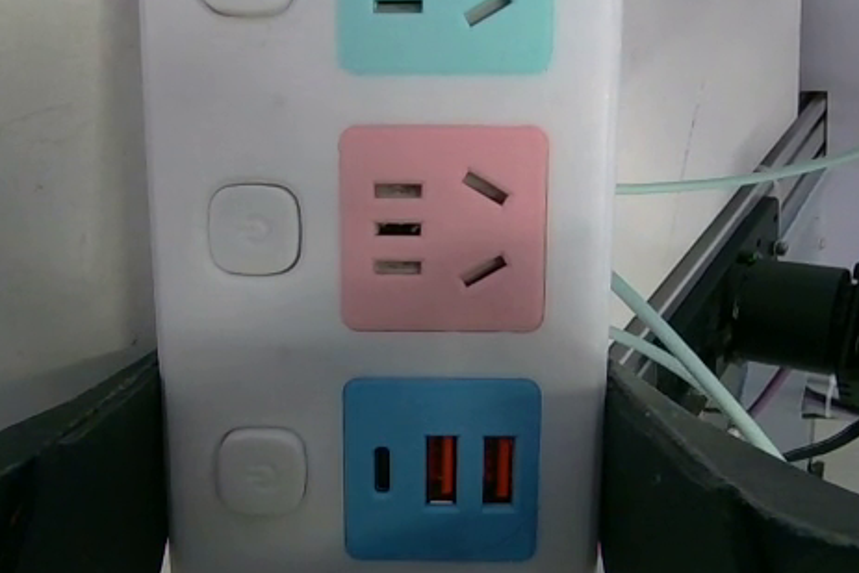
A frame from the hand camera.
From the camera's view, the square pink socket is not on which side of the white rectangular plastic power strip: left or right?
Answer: Left.
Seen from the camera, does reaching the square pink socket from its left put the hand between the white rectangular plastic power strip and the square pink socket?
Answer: Yes.
